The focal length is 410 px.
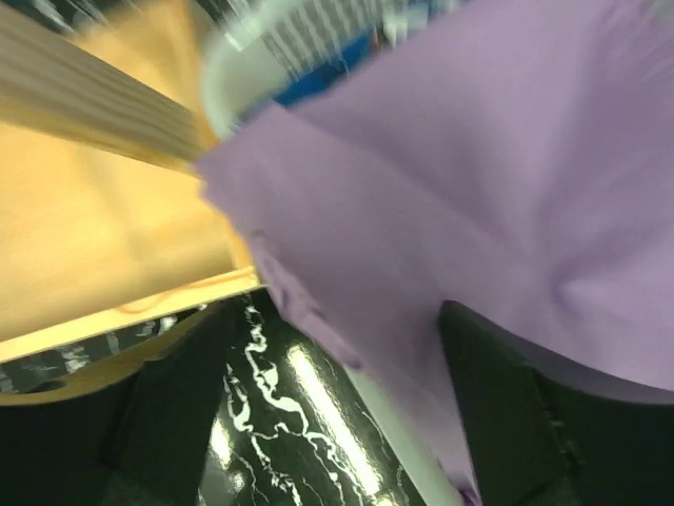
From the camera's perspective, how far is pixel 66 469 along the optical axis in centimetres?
6.3

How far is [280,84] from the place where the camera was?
275mm

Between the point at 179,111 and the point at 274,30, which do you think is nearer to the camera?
the point at 274,30

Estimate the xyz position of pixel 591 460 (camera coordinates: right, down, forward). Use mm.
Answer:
(38, 31, 63)

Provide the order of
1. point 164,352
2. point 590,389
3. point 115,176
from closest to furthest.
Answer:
point 590,389
point 164,352
point 115,176

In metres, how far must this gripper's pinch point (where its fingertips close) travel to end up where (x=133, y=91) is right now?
0.190

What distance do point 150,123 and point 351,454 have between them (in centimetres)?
29.0

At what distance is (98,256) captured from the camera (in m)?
0.390

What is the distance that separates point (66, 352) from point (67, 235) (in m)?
0.116

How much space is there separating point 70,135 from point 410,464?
0.244 m

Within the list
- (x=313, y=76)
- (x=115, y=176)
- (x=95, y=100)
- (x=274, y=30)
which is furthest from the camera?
(x=115, y=176)

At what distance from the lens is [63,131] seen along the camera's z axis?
19.4cm

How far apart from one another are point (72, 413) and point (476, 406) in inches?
3.81

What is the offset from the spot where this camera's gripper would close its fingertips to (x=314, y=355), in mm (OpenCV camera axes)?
(-21, 64, 200)

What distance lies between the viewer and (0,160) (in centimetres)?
41.5

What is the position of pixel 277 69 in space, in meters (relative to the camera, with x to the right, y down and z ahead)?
(-0.042, -0.123, 0.268)

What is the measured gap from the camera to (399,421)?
0.227 metres

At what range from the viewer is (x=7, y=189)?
0.413 metres

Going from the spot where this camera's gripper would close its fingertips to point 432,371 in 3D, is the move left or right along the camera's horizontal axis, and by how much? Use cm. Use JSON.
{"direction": "right", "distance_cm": 3.7}

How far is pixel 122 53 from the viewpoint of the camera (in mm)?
348

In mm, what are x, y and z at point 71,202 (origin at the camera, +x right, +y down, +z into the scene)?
(-262, -53, 396)

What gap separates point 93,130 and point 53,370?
31.8cm

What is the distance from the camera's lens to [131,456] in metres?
0.081

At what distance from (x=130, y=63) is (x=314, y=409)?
343mm

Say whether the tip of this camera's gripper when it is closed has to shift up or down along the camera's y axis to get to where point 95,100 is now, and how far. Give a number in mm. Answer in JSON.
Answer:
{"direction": "up", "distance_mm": 99}

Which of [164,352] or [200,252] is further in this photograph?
[200,252]
